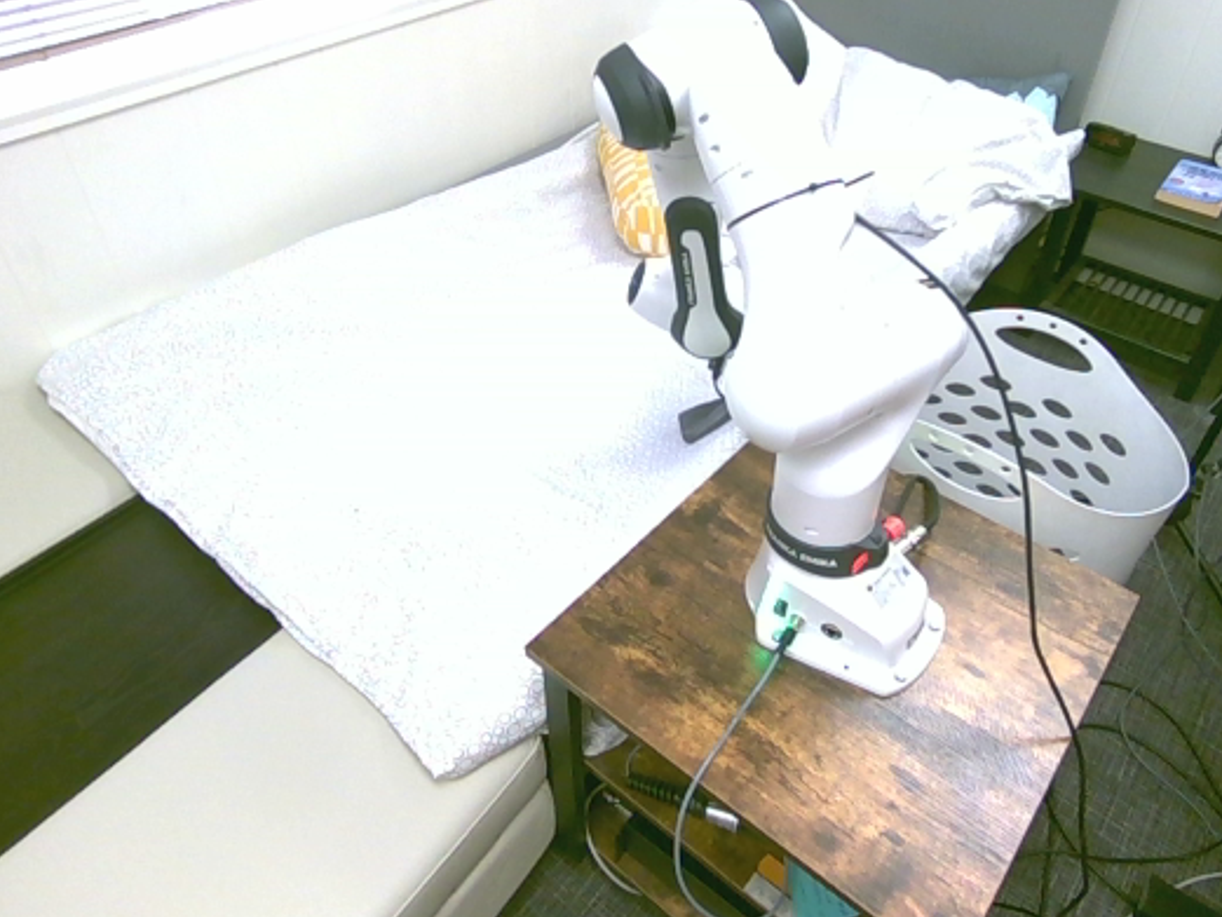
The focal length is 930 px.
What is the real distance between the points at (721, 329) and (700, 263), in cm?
10.6
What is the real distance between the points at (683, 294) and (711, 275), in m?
0.047
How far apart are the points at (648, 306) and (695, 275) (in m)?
0.175
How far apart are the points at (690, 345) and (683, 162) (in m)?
0.256
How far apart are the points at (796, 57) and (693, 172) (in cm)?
20.4
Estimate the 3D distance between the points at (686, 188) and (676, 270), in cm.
10.8
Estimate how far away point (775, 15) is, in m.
0.876
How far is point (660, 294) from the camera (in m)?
1.286
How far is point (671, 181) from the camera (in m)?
1.066
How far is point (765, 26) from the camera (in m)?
0.872
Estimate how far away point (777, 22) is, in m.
0.874
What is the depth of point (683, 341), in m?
1.208
